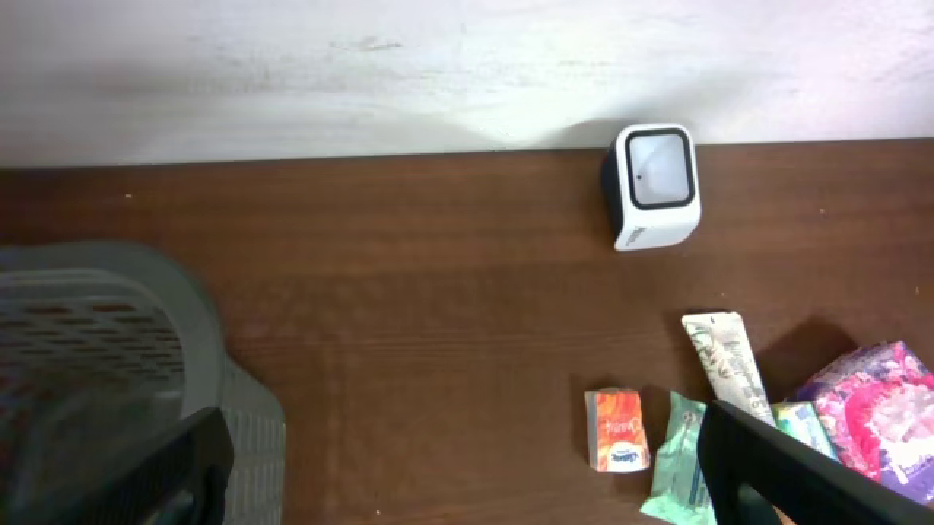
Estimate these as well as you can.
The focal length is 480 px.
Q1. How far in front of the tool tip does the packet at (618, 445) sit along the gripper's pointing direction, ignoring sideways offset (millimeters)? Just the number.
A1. 264

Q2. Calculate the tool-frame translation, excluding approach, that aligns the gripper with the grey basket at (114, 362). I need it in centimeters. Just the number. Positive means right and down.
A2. [-28.3, 16.6]

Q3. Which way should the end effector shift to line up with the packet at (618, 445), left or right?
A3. right

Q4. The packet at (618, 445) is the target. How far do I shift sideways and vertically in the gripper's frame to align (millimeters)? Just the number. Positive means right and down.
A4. [148, 290]

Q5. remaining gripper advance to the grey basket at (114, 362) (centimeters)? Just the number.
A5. 23.3

